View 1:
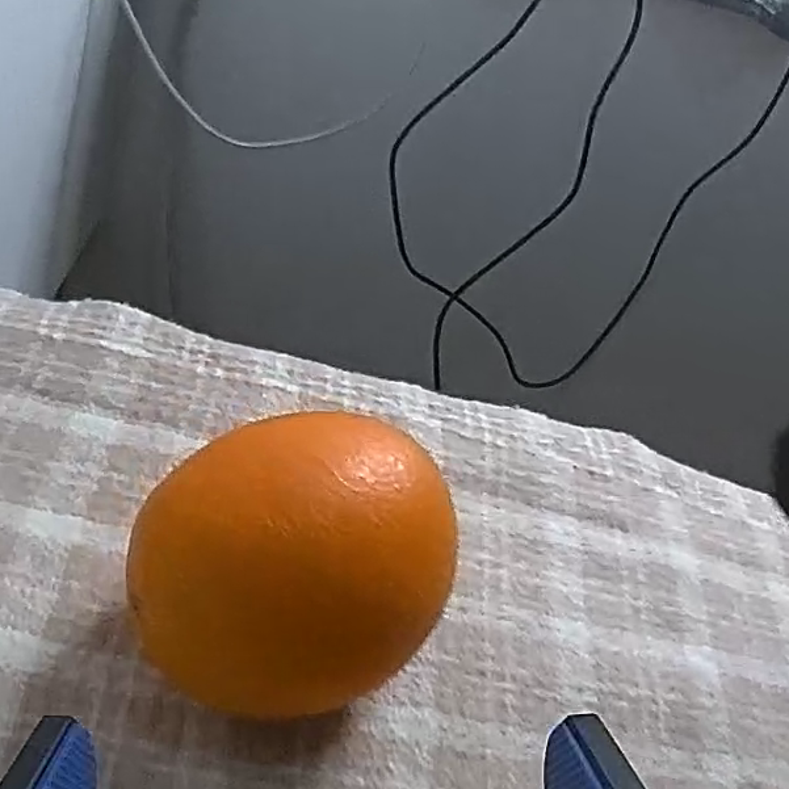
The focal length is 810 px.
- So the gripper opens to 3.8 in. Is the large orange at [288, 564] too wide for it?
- No
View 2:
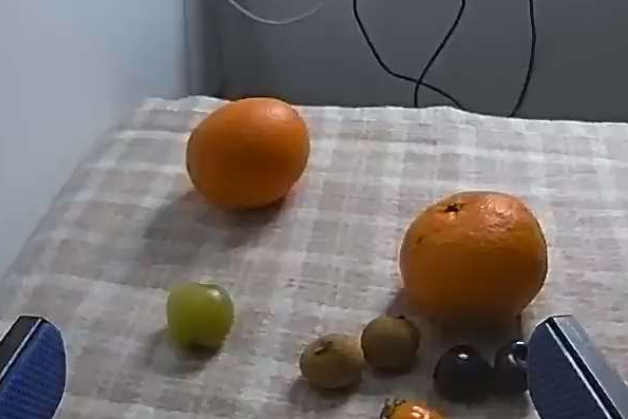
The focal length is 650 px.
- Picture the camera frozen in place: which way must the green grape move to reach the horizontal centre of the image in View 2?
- Right
